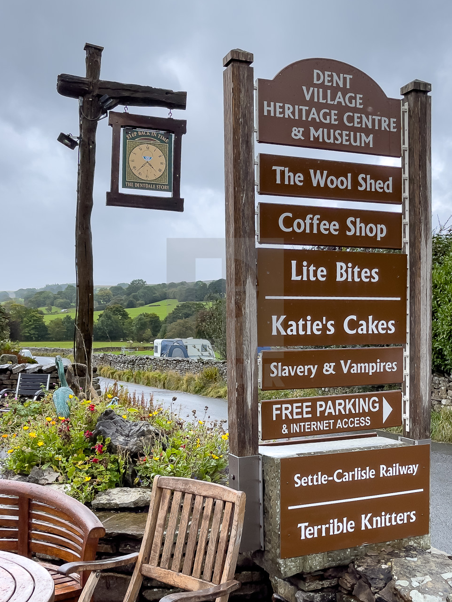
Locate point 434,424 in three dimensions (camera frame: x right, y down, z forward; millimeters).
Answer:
(3416, 2024, 9329)

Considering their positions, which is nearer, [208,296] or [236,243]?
[236,243]

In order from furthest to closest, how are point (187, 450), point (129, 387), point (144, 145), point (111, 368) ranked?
point (111, 368), point (129, 387), point (144, 145), point (187, 450)

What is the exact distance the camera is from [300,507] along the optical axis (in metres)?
3.01

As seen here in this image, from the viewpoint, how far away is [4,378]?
36.7 feet

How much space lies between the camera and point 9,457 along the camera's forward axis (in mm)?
4734

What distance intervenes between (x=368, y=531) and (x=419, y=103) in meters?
2.51

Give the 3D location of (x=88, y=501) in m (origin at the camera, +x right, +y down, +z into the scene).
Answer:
(-0.93, 1.35, 3.85)

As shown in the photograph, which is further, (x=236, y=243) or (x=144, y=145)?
(x=144, y=145)

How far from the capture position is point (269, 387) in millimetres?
3009

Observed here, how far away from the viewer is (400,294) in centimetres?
337

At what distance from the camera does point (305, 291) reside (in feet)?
10.3

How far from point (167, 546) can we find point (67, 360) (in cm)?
876

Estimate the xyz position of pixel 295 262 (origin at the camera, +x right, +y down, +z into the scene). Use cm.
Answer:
(38, -21, 311)

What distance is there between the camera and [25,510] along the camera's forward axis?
10.00ft

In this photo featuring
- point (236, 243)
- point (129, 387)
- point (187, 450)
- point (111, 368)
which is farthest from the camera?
point (111, 368)

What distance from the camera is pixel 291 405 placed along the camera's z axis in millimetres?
3067

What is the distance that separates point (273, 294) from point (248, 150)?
2.57ft

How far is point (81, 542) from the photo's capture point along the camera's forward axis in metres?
2.62

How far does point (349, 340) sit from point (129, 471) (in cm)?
197

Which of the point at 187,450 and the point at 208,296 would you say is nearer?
the point at 187,450

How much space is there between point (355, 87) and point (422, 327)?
4.82 ft

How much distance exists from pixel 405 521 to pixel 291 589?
76 centimetres
